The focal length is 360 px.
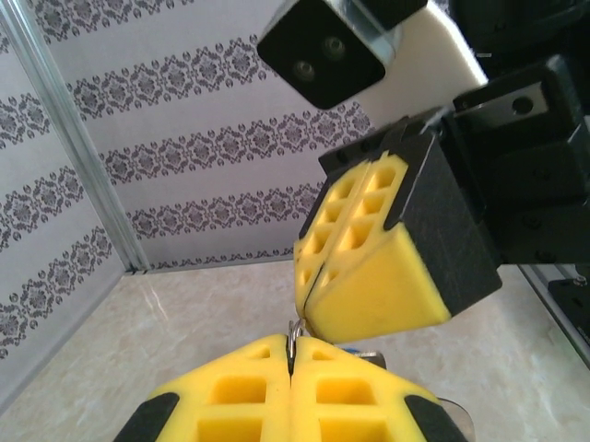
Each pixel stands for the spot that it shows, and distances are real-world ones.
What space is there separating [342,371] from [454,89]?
0.114m

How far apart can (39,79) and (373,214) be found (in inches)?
29.44

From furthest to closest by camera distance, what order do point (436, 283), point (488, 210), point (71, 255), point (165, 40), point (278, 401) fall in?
1. point (71, 255)
2. point (165, 40)
3. point (488, 210)
4. point (436, 283)
5. point (278, 401)

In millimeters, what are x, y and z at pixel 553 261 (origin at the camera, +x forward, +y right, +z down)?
(128, 95, 13)

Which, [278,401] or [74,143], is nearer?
[278,401]

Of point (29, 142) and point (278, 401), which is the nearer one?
point (278, 401)

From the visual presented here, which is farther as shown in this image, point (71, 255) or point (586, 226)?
point (71, 255)

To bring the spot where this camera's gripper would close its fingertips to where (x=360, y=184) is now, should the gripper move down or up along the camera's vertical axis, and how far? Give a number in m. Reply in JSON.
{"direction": "up", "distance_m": 0.048}

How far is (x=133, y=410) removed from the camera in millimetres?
439

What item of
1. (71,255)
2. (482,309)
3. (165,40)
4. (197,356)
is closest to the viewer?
(482,309)

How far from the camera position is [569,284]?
1.475 feet

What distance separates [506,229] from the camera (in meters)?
0.134

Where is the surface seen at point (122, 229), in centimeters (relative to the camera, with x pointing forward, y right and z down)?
(77.8, -35.9, 1.2)

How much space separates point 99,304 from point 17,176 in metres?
0.264

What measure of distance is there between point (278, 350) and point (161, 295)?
2.046ft

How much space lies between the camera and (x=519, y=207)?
5.09 inches

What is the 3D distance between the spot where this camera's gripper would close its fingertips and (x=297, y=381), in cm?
2.5

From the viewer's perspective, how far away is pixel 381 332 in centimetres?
10.9

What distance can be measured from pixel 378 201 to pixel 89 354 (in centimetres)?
58.7

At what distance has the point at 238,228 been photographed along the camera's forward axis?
0.756m

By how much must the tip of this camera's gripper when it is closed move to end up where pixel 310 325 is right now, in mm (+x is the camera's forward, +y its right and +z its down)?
(18, 6, -3)

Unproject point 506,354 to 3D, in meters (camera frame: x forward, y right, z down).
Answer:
(0.393, 0.238, 0.143)

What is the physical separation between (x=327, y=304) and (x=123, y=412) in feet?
1.462

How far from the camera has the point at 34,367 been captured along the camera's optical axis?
55.8 cm

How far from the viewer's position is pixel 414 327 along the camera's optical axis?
10.8 centimetres

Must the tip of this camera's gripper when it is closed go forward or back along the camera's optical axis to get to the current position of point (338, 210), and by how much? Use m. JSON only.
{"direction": "forward", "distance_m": 0.040}

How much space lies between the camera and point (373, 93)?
15.4cm
